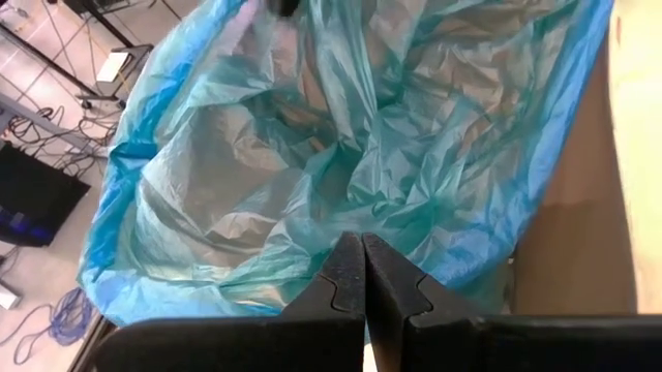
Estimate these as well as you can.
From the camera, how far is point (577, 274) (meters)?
About 0.281 m
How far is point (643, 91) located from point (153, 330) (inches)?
About 18.1 in
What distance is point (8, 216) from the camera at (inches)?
About 75.0 in
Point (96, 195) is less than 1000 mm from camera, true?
No
